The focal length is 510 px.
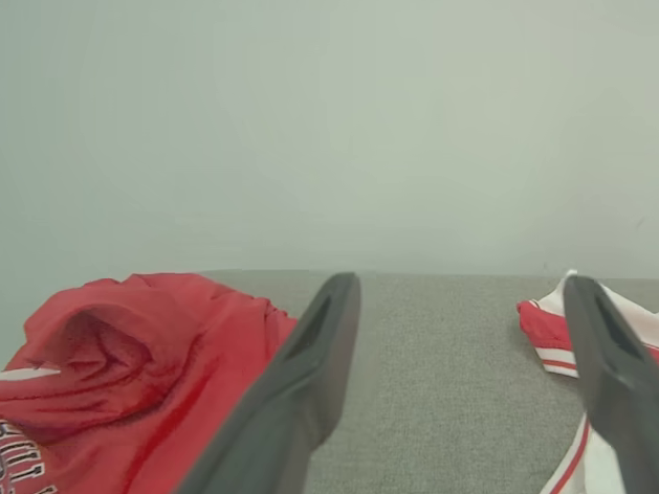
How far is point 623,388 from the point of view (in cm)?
7.2

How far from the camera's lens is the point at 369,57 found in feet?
1.949

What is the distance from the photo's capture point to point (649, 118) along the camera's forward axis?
553 mm

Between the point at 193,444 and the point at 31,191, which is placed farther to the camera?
the point at 31,191

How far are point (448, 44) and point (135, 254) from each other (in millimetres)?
487

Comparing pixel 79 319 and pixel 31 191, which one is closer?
pixel 79 319

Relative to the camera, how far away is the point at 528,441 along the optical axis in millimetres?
274

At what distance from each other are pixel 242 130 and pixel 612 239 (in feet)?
1.604

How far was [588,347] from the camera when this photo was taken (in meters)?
0.084

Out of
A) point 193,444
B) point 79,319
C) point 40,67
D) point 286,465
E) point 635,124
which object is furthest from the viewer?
point 40,67

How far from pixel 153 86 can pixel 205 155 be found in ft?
0.309

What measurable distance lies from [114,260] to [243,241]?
18.0 centimetres

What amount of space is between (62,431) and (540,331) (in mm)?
281

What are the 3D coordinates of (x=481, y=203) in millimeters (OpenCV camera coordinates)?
(192, -57, 629)

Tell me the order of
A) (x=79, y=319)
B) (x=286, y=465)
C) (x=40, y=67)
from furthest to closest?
1. (x=40, y=67)
2. (x=79, y=319)
3. (x=286, y=465)

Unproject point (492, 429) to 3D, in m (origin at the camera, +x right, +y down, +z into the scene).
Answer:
(0.096, 0.110, 0.286)

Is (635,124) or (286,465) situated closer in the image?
(286,465)

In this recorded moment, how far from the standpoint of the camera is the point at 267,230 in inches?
27.36

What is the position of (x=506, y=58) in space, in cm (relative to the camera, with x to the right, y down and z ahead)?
(20.1, -21.9, 56.4)

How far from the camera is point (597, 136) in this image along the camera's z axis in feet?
1.876

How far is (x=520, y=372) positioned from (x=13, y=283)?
729 mm

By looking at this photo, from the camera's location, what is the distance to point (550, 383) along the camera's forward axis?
31.6 cm

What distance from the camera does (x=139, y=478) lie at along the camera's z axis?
0.273 meters
